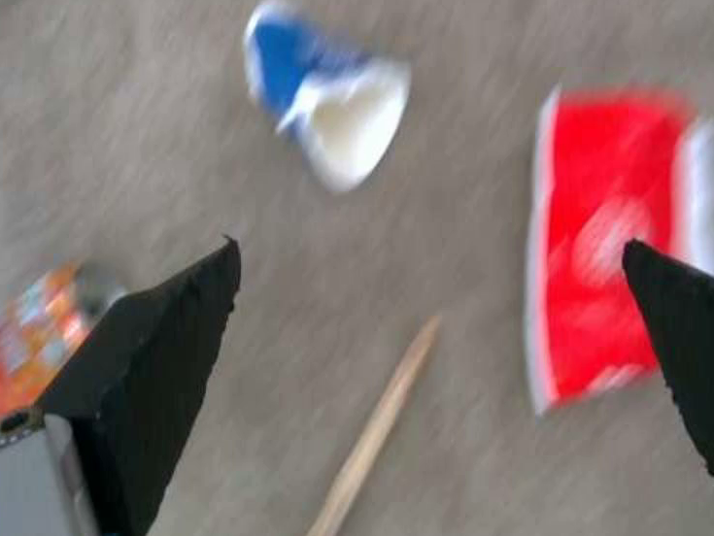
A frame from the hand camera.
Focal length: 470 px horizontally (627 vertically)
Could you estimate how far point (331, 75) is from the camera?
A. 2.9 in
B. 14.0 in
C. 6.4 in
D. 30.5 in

B.

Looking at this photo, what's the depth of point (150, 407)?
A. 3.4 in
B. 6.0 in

A.

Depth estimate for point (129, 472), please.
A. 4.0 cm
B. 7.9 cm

B.

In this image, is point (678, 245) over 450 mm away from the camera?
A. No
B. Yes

A.

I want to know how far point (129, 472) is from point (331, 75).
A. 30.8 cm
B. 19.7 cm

A.

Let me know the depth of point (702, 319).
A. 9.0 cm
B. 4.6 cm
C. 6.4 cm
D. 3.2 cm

A.

